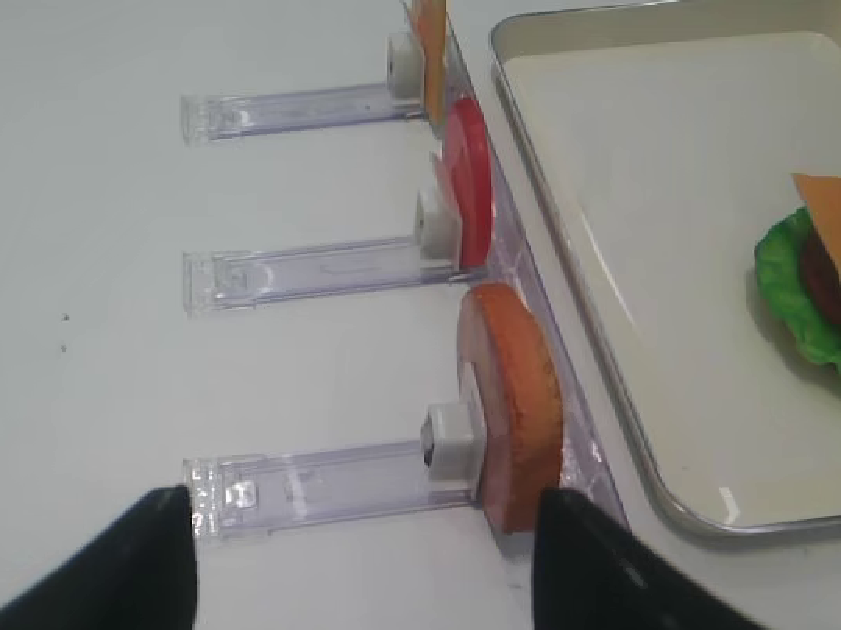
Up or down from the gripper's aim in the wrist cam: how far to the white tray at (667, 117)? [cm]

Up: 2.5 centimetres.

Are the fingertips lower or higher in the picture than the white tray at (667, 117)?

Lower.

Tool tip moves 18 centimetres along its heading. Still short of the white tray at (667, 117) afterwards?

Yep.

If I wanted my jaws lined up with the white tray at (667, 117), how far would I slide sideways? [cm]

Right: 19.0 centimetres.

